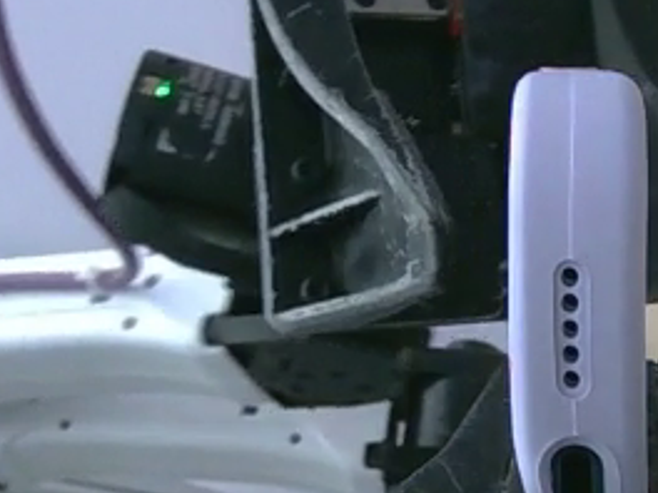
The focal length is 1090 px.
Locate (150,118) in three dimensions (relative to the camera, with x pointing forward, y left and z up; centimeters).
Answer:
(35.4, 5.2, 3.9)

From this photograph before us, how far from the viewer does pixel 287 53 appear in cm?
26.0

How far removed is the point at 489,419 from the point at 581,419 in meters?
0.025

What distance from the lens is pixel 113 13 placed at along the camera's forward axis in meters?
0.779

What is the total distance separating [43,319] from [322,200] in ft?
0.791

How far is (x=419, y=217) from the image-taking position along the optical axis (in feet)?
0.678

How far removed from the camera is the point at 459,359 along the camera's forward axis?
0.548 metres

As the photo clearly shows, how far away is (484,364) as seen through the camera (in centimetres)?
54.6

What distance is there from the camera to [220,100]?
36.0cm

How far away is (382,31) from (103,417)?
0.297 metres

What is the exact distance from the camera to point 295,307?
266mm

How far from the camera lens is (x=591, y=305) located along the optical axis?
0.093m

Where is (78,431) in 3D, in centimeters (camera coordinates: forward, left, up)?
(54.6, 11.1, -8.7)

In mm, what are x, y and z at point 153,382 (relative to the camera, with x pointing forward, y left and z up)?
(478, 69, -56)

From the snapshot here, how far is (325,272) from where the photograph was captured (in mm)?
263

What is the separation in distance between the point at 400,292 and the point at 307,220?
50 mm

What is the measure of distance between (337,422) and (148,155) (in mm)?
211
